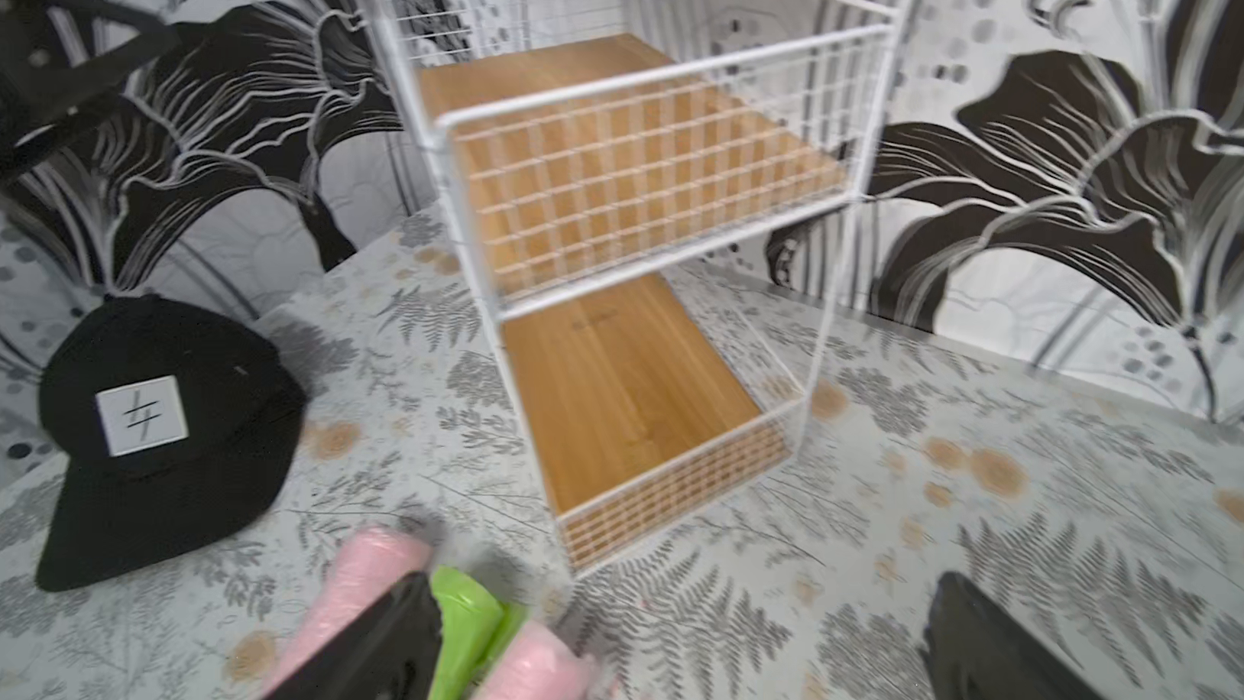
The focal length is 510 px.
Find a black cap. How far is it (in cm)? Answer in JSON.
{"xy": [178, 471], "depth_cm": 40.9}
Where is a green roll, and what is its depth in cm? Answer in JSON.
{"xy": [473, 614], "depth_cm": 32.0}
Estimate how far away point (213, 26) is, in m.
0.52
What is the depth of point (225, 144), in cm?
55.6
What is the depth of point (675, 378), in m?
0.48
